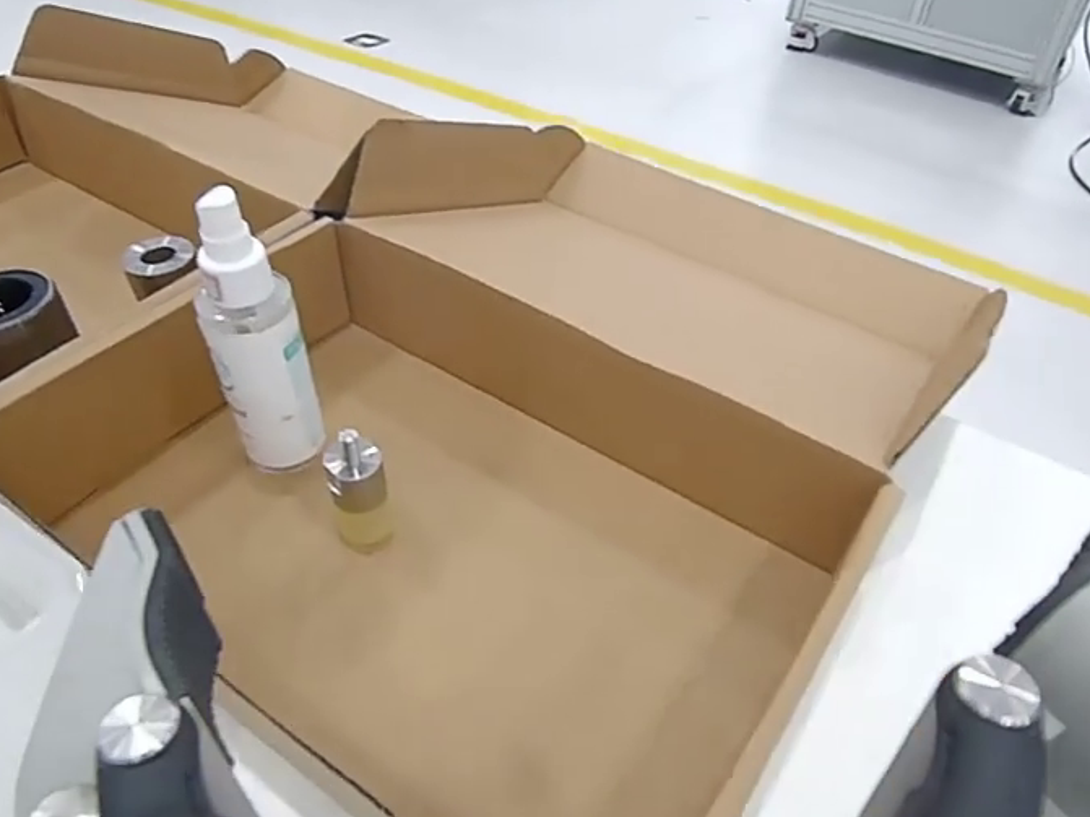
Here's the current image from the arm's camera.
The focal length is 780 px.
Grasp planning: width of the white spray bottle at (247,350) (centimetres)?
It's about 4.1 cm across.

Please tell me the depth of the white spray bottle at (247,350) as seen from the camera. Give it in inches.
13.2 in.

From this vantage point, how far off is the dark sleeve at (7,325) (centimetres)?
About 34.6 cm.

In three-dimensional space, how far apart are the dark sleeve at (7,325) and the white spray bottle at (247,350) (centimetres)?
About 11.8 cm, straight-line.

